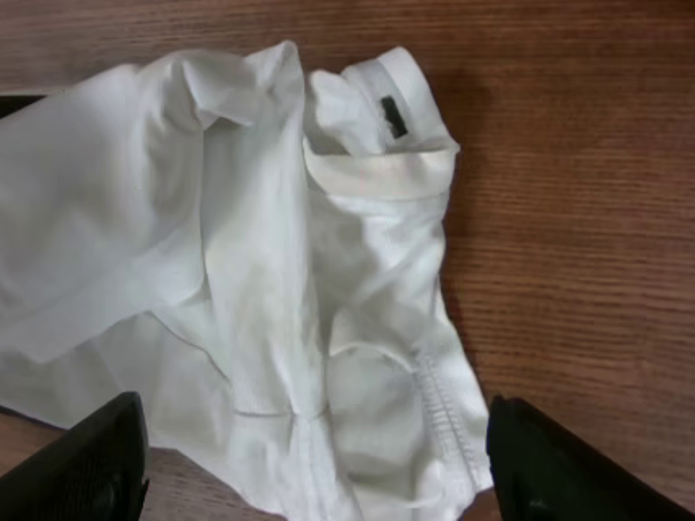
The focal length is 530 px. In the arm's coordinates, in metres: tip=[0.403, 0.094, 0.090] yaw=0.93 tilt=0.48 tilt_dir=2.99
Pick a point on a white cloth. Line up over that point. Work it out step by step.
White cloth: at (187, 241)
Spot straight below the gripper: (392, 326)
Error right in the picture ≈ -0.070 m
Error up in the picture ≈ 0.028 m
Picture right, in the arm's axes = (cos(yaw), sin(yaw)) = (cos(0.93), sin(0.93)) = (0.598, 0.802)
Picture up, in the arm's axes = (-sin(yaw), cos(yaw)) = (-0.802, 0.598)
Move = error right × picture right + error up × picture up = -0.070 × (0.598, 0.802) + 0.028 × (-0.802, 0.598) = (-0.064, -0.039) m
New position = tip + move = (0.403, 0.094) + (-0.064, -0.039) = (0.339, 0.055) m
Length of the move = √((-0.064)² + (-0.039)²) = 0.075 m
Already lined up (within 0.02 m)? 0.075 ≥ 0.02, so no
